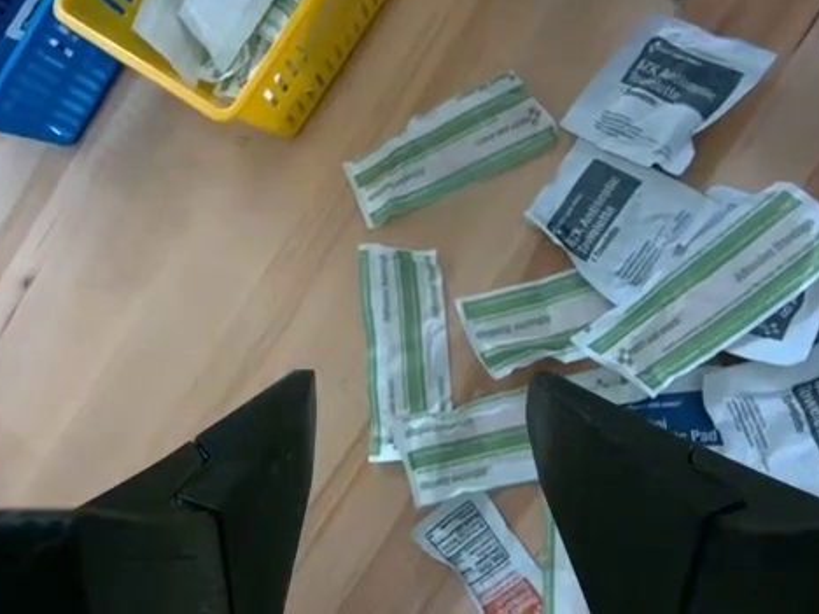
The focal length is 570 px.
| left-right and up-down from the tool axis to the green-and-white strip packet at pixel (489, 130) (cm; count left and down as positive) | (-4, -4) |
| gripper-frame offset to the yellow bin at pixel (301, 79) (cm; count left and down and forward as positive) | (4, -6, 15) |
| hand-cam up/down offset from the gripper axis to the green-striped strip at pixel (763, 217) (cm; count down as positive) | -2 |
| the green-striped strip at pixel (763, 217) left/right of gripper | right |
